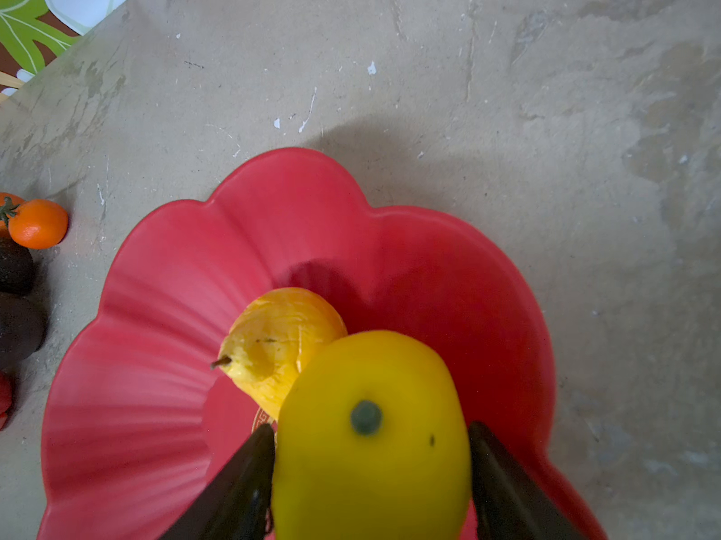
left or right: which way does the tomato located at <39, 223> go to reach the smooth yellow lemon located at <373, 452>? right
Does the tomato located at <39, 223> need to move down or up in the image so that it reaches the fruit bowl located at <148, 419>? down
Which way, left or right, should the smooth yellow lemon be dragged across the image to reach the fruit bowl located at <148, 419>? left
